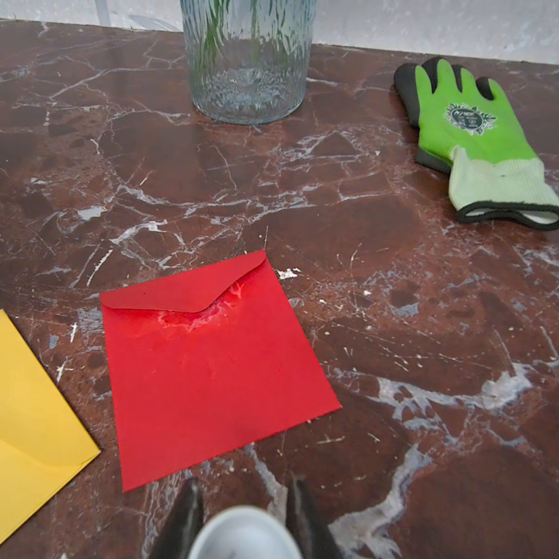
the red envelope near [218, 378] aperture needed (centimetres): 11
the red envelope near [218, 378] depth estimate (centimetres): 18
